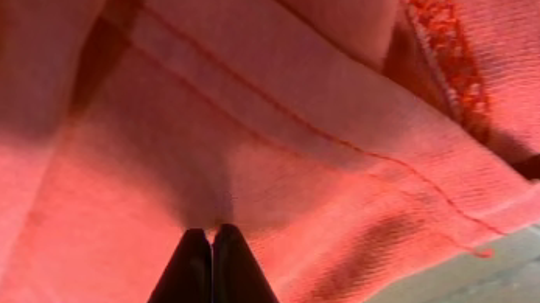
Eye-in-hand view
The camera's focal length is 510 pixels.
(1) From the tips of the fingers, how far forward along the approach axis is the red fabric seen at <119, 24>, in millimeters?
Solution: 12 mm
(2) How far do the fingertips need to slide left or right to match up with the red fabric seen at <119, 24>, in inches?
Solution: 0.6 in left
